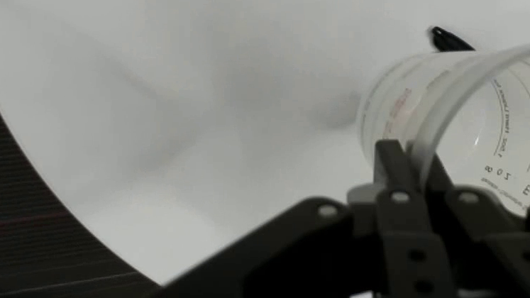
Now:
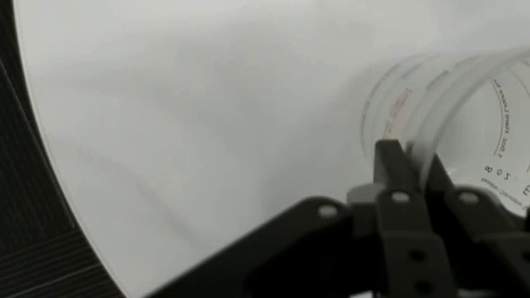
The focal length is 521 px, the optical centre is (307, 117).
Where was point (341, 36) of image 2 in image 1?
out of view
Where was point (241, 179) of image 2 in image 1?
[127, 55]
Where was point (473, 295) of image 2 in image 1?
on the gripper
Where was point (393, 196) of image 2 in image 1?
on the gripper
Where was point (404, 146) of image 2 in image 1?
on the gripper
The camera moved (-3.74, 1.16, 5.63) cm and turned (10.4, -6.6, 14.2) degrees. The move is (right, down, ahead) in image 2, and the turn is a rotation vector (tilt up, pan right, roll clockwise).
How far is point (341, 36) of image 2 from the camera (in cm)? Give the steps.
In image 1: out of view, so can't triangulate
Depth: about 27.3 cm
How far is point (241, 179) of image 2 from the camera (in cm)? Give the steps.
In image 1: (127, 55)
Lens distortion: small
Corrected for the turn = (127, 55) rotated by (-10.4, 6.6, -14.2) degrees = (193, 187)
Shift in x = 193 - 241 = -48 px
Pixels from centre = 193 - 307 = -114 px
Depth = (focal length * move right - pixels from centre * move ahead) / shift = (521 * (-3.74) - (-114) * 5.63) / (-48) = (-1948.54 - (-641.82)) / (-48) = -1306.72 / (-48) = 27.2 cm
